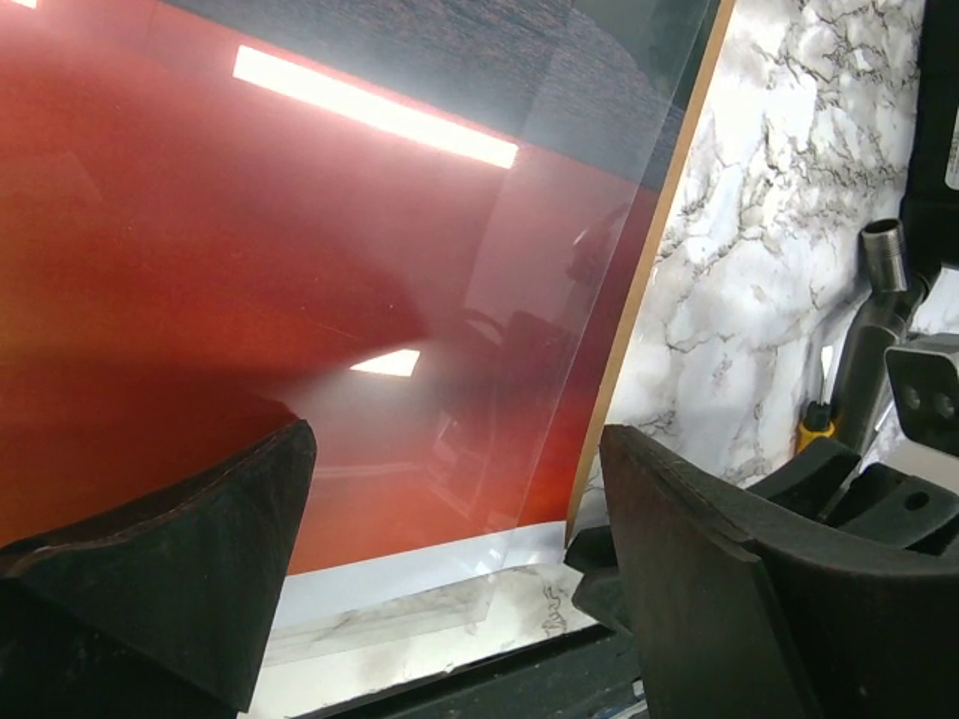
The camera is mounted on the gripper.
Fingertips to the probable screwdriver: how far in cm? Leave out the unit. 30.2
